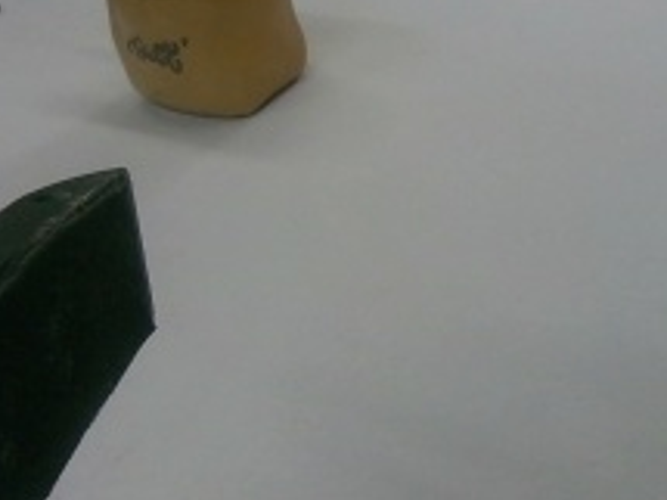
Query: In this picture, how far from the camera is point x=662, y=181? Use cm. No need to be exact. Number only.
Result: 22
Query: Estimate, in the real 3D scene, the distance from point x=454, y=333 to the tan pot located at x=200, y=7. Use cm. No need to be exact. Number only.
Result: 17
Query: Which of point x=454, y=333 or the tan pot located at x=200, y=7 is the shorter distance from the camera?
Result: point x=454, y=333
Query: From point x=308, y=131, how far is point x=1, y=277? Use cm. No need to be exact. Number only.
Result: 23
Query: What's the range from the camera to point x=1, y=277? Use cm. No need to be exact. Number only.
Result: 7
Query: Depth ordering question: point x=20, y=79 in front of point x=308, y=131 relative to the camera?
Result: no
